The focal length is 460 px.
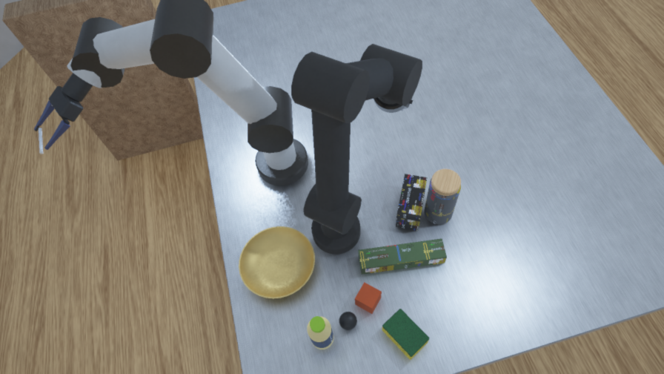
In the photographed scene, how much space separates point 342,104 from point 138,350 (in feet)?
4.791

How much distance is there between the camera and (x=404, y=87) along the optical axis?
2.755ft

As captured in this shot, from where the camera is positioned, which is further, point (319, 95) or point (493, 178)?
point (493, 178)

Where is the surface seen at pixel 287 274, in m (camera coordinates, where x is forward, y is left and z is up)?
(1.105, 0.107, -0.207)

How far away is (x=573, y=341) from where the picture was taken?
5.394ft

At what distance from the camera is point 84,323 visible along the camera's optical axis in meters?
1.809

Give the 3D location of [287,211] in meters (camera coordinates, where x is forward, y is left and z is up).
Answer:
(1.198, 0.114, -0.064)

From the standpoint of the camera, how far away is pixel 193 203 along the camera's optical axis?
6.753ft

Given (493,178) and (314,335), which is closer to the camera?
(314,335)

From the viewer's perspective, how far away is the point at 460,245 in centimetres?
111.4

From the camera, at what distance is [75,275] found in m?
1.919

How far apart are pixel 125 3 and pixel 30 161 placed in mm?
1125

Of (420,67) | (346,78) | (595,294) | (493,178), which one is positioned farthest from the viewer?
(493,178)

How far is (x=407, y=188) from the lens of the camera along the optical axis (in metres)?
1.129

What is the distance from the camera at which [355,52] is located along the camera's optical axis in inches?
58.32

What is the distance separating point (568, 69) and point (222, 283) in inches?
56.49

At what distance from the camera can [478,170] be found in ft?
4.004

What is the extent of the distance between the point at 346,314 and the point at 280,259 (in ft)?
0.718

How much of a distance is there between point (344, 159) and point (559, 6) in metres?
2.268

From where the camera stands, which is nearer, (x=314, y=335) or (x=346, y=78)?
(x=346, y=78)

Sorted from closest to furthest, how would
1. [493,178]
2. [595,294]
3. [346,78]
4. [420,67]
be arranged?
1. [346,78]
2. [420,67]
3. [595,294]
4. [493,178]

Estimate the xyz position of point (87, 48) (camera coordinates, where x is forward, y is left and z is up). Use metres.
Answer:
(1.017, 0.536, 0.303)

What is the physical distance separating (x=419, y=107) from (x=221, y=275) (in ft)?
3.454
